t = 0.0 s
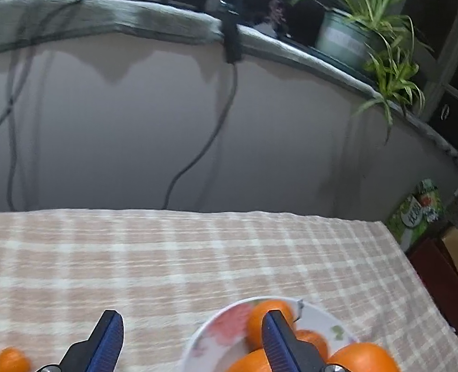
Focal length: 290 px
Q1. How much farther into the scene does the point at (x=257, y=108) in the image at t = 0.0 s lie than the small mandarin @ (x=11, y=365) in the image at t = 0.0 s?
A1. about 32.5 cm

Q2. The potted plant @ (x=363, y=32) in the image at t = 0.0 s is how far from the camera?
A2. about 44.6 cm

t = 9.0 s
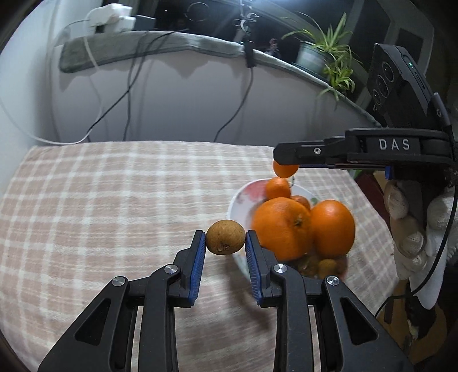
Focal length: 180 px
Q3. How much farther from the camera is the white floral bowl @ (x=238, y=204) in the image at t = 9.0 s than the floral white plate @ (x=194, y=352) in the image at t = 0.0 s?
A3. 4.6 cm

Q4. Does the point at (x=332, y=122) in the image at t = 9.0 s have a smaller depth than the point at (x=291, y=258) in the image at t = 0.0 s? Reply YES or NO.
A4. NO

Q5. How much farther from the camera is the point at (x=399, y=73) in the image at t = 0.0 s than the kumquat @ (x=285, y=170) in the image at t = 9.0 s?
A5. 20.5 cm

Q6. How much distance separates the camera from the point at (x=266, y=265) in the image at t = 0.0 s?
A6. about 29.4 cm

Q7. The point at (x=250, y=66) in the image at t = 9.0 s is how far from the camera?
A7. about 32.2 cm

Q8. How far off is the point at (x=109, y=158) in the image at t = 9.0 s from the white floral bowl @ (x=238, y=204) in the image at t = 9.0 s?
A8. about 20.8 cm

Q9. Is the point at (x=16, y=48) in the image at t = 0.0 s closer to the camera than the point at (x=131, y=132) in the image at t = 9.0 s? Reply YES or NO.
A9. YES

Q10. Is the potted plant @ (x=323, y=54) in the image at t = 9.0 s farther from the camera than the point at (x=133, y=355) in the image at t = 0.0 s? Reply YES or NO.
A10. YES

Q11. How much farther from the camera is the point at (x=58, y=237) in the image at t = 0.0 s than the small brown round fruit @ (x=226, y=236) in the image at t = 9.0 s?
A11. 11.2 cm

